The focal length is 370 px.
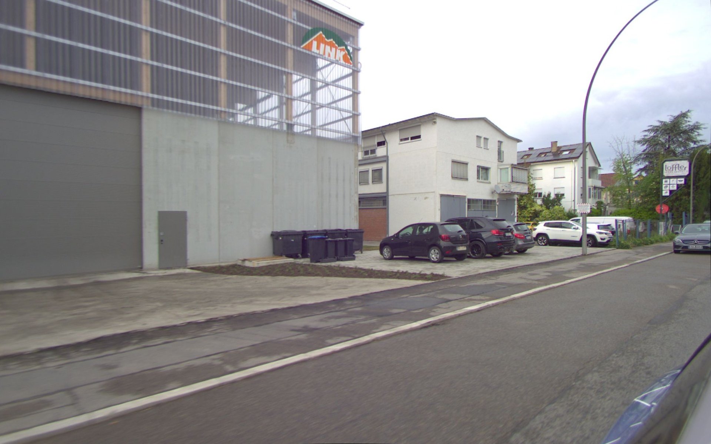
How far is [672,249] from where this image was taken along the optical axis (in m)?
18.8

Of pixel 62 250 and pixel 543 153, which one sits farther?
pixel 543 153

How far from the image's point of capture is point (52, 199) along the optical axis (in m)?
12.3

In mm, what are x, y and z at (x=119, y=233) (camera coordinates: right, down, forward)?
(-8553, 555, 13616)

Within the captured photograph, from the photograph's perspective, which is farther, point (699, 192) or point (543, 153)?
point (543, 153)

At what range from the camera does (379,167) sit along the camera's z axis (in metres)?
33.2

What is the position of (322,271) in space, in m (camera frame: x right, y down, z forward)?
(-0.91, 1.66, 11.79)

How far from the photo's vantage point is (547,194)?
50.7 m

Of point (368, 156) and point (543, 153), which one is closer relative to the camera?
point (368, 156)

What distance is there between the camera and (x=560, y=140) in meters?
55.3

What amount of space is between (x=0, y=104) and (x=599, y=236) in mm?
27409

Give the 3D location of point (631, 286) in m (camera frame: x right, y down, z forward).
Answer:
(6.42, 1.51, 8.40)

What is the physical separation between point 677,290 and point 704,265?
22.2ft

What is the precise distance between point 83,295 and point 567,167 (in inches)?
2231

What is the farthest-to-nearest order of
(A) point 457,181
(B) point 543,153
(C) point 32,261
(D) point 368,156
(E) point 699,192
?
1. (B) point 543,153
2. (E) point 699,192
3. (D) point 368,156
4. (A) point 457,181
5. (C) point 32,261

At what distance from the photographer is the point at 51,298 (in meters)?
9.12

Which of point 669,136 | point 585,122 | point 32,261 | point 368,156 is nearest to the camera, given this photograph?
point 32,261

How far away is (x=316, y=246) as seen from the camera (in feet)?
49.5

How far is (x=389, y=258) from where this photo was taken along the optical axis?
612 inches

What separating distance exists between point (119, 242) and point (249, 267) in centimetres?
477

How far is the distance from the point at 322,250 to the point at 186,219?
5.60 m

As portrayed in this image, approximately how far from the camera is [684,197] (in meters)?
39.2

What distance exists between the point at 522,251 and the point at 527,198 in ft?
121
